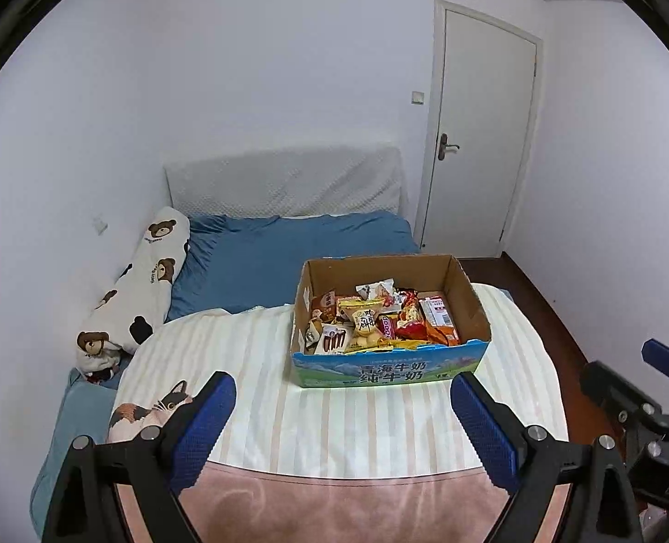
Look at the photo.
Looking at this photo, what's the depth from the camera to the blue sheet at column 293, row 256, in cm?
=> Around 138.1 centimeters.
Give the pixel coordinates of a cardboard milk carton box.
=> column 388, row 321
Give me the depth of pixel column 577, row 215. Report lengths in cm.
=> Around 133.2 centimeters.
